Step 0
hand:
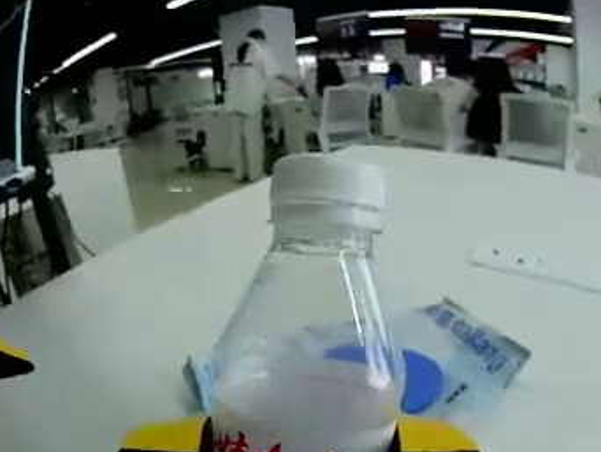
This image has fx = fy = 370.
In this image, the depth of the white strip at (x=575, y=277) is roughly 0.33 m.
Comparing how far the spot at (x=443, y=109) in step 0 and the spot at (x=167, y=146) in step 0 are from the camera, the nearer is the spot at (x=443, y=109) in step 0.
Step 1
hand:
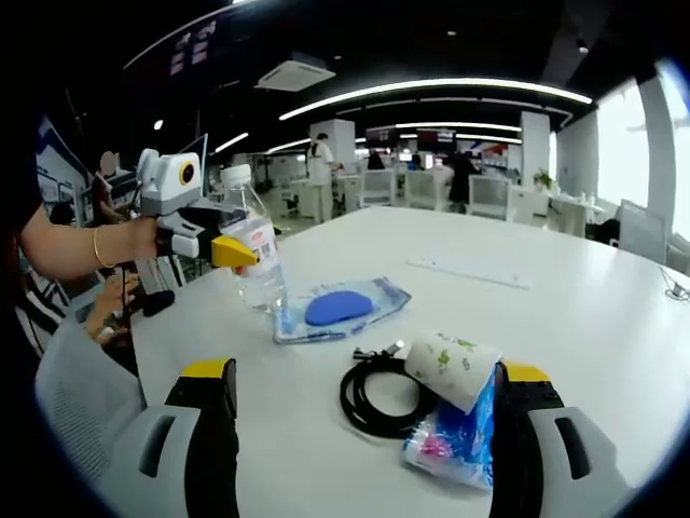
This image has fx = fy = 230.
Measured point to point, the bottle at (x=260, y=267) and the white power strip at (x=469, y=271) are 0.43 m apart.
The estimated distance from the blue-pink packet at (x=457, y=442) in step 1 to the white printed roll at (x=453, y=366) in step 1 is 0.08 m.
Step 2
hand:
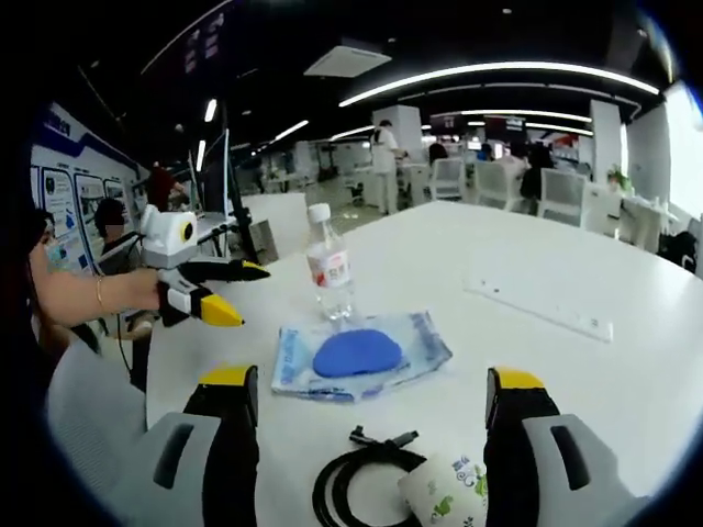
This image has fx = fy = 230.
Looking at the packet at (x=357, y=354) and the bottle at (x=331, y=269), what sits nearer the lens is the packet.
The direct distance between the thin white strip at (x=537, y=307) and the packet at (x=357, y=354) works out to 0.30 m.
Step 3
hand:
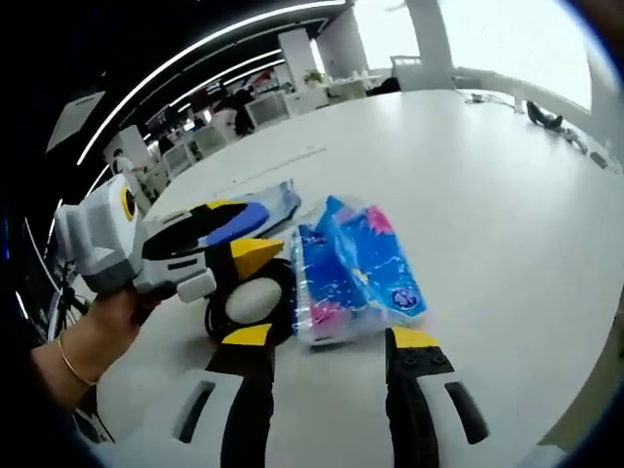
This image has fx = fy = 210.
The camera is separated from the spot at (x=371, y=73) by 3.15 m.
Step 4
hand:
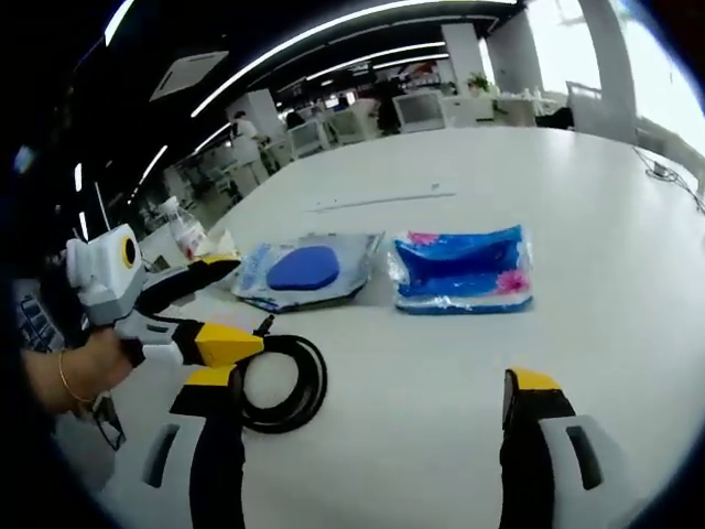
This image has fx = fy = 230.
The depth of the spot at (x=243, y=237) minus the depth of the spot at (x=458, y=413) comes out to 0.35 m.
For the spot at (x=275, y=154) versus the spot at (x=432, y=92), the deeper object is the spot at (x=275, y=154).
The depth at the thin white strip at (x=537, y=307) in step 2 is 0.30 m.
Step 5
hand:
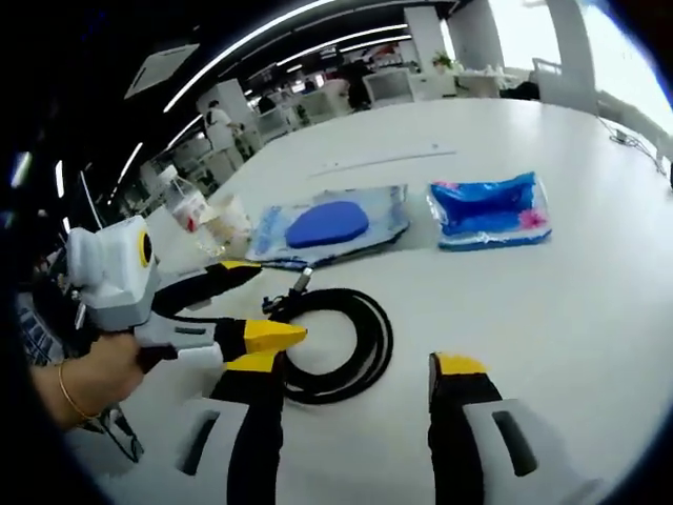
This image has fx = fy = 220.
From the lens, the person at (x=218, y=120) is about 2.37 m away.
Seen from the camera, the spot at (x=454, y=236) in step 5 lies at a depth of 0.20 m.
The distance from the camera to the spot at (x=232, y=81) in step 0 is 3.28 m.
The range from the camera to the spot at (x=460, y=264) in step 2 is 0.47 m.
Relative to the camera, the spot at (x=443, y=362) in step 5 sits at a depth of 0.09 m.
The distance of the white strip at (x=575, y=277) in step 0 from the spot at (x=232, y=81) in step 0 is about 3.41 m.
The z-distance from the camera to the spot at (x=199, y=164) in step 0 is 4.51 m.
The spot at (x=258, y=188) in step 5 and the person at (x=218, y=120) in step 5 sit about 3.12 m from each other.
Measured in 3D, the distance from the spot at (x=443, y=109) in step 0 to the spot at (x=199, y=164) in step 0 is 3.22 m.
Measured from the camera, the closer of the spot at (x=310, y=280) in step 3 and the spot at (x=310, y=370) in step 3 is the spot at (x=310, y=370) in step 3.
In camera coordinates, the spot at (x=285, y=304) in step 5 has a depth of 0.20 m.
